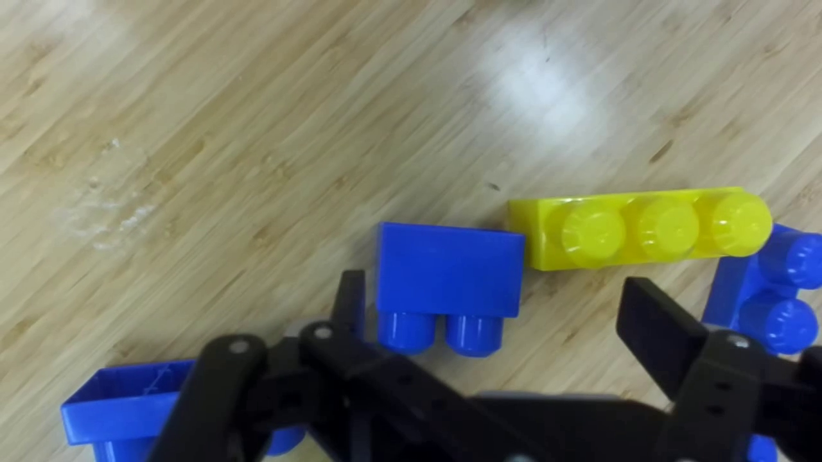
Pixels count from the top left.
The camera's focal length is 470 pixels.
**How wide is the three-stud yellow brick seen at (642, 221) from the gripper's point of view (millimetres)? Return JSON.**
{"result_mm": 30}

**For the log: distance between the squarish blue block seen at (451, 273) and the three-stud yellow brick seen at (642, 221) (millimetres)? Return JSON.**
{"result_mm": 80}

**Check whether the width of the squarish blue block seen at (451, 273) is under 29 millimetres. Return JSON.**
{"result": false}

